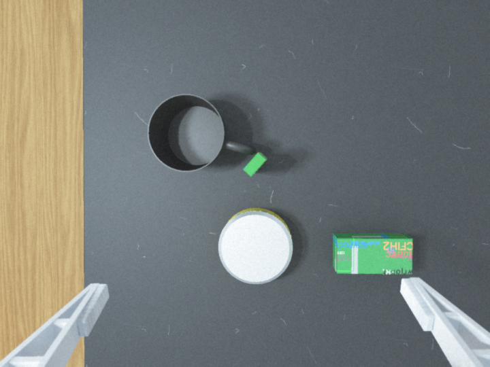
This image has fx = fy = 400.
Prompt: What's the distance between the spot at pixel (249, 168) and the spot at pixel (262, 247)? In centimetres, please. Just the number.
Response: 10

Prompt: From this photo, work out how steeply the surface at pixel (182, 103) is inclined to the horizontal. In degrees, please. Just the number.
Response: 85

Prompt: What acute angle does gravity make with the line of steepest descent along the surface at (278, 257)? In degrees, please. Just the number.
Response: 90

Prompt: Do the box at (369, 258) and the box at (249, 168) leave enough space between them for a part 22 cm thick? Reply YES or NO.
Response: NO.

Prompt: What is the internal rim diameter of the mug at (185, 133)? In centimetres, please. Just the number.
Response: 8

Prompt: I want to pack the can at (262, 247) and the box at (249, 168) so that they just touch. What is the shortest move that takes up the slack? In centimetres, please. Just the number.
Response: 4

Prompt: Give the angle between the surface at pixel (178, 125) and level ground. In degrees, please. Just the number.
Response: 0

